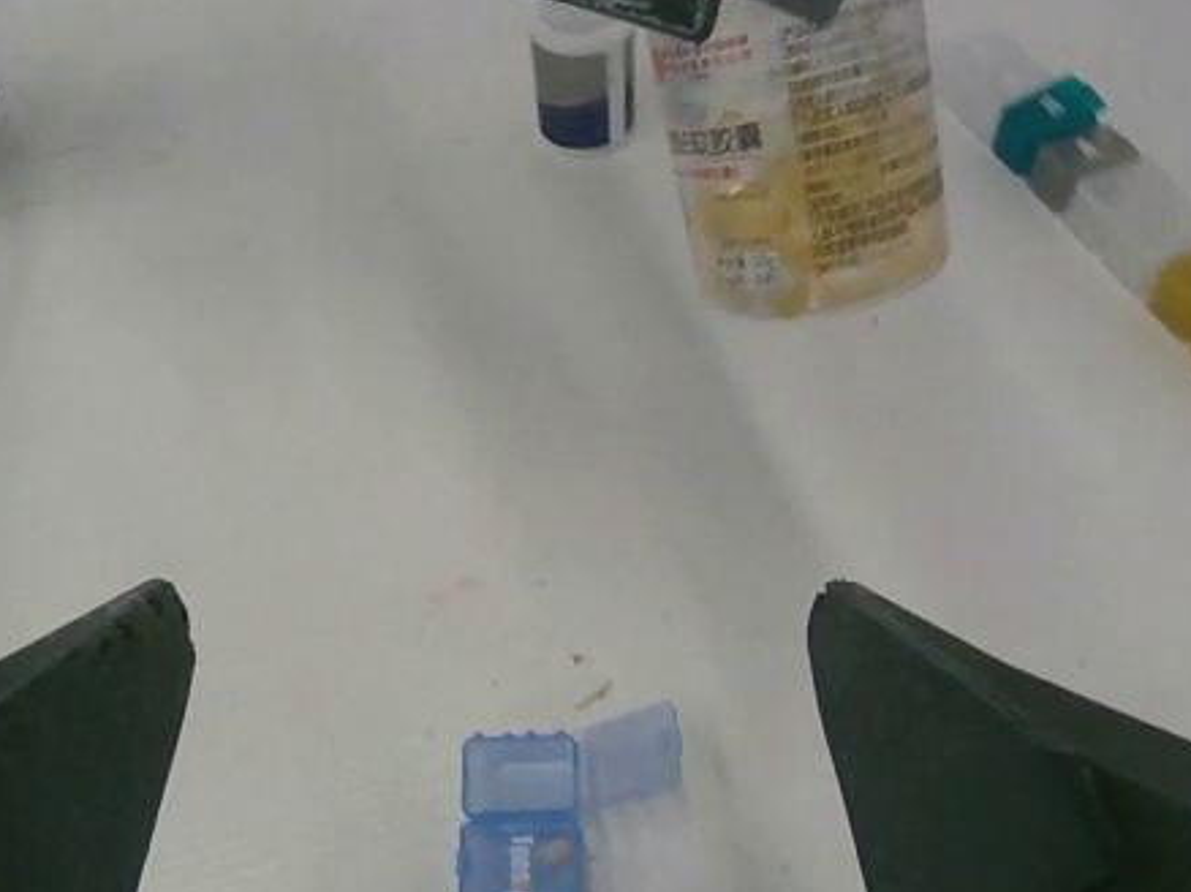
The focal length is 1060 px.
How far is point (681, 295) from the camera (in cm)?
48.8
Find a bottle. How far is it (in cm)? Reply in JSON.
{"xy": [800, 126], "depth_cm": 18.8}
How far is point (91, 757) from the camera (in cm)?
11.4
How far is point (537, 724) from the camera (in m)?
0.379
